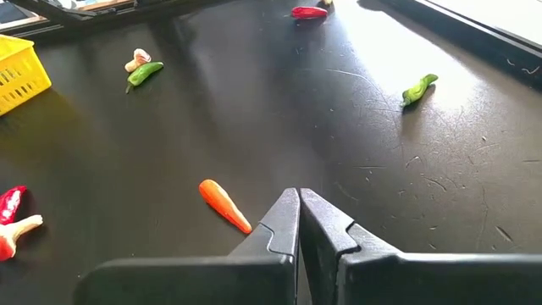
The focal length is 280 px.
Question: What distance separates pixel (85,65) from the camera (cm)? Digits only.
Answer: 39.9

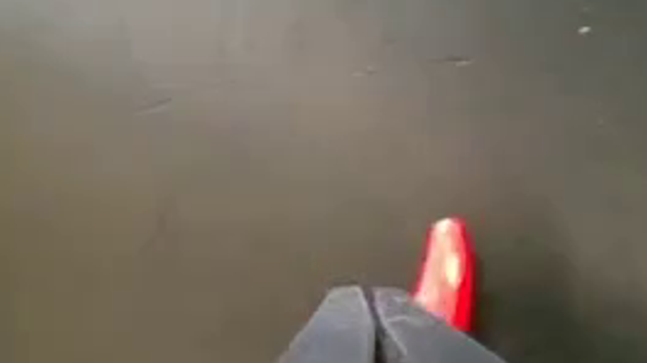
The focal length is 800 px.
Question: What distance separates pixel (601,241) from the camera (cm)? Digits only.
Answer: 15.9

